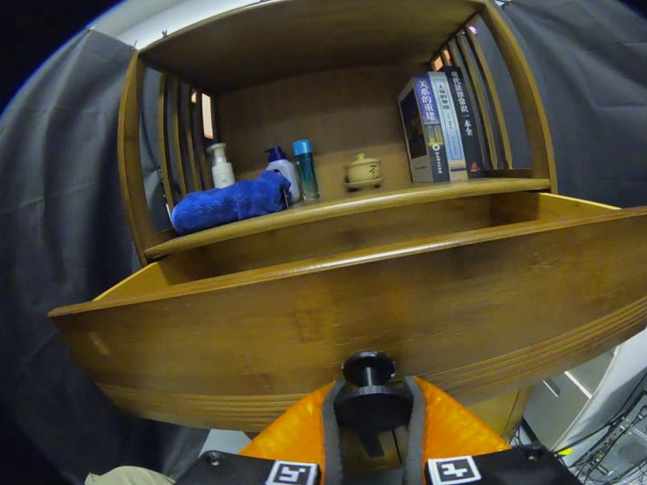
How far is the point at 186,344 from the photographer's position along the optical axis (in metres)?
0.149

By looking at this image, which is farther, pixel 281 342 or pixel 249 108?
pixel 249 108

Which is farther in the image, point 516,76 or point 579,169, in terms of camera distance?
point 579,169

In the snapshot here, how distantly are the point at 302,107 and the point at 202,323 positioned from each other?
624mm

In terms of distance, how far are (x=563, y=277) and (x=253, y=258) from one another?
0.416m

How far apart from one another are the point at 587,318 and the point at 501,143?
1.170 ft

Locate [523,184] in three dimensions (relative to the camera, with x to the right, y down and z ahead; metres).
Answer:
(0.233, -0.089, 0.278)

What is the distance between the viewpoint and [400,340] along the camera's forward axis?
0.137m

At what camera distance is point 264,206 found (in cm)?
39.0

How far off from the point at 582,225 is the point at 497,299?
0.076 meters

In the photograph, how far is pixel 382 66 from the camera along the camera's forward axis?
569 millimetres

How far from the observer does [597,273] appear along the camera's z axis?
120 millimetres

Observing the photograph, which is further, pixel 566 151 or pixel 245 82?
pixel 566 151

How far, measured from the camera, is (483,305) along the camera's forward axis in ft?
0.428

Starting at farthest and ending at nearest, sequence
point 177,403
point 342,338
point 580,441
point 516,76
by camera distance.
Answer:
point 580,441 > point 516,76 > point 177,403 > point 342,338

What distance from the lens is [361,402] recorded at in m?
0.107

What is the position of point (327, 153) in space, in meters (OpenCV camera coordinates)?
(0.001, -0.235, 0.634)

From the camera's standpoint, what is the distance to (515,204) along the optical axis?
33.2cm

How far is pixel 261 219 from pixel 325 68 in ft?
1.683

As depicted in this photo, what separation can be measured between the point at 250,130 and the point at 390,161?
34.5 centimetres

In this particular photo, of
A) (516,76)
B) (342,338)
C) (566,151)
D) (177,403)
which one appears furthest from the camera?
(566,151)

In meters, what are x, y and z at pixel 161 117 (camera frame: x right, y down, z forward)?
(-0.289, -0.251, 0.388)

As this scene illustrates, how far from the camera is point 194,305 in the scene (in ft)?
0.470
